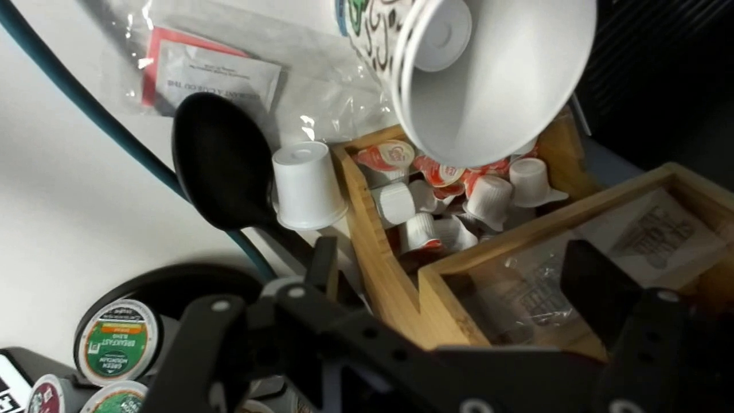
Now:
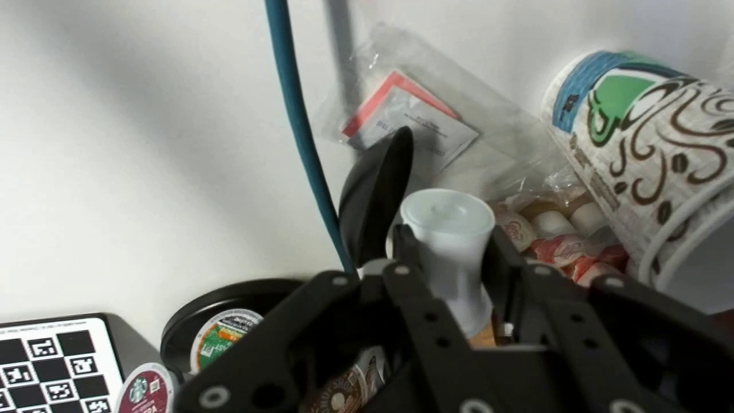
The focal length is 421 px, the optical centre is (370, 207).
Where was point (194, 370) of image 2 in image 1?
[84, 370]
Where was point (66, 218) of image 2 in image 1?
out of view
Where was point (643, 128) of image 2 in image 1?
[373, 2]
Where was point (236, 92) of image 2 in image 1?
[7, 88]
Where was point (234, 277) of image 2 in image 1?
[118, 277]
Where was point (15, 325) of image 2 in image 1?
out of view
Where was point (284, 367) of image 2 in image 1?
on the gripper
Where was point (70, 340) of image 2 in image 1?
out of view
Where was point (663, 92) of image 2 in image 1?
out of view
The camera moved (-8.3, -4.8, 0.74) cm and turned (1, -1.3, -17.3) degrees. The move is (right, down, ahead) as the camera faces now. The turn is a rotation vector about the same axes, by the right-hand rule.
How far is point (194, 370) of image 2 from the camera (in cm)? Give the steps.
In image 1: (84, 370)
Lens distortion: small
With the camera's turn undone = (84, 370) rotated by (-1, 1.3, 17.3) degrees = (60, 285)
Disparity in x = 60 - 194 = -134 px
Pixels from centre = 60 - 370 = -310 px
Depth = (focal length * move right - pixels from centre * move ahead) / disparity = (421 * (-8.3) - (-310) * 0.74) / (-134) = (-3494.3 - (-229.4)) / (-134) = -3264.9 / (-134) = 24.4 cm
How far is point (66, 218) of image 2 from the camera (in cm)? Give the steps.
In image 1: out of view, so can't triangulate
Estimated depth ~ 23.5 cm
